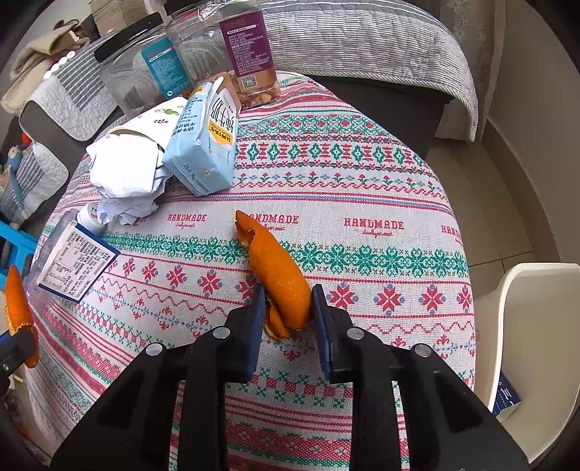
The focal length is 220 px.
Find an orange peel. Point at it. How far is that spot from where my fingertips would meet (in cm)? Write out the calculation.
Where the fingertips would meet: pixel (292, 298), depth ~ 12.9 cm
Orange peel: pixel (276, 270), depth ~ 11.4 cm
Forward = object depth - fingertip depth = 11.4 - 12.9 = -1.5 cm
Right of the fingertips ~ -0.8 cm
Down from the fingertips ~ -1.9 cm
Distance = sqrt(forward**2 + right**2 + down**2) = sqrt((-1.5)**2 + (-0.8)**2 + (-1.9)**2) = 2.5 cm
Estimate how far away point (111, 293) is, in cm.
14.8
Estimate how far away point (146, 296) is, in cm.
14.2
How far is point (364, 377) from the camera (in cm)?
5.6
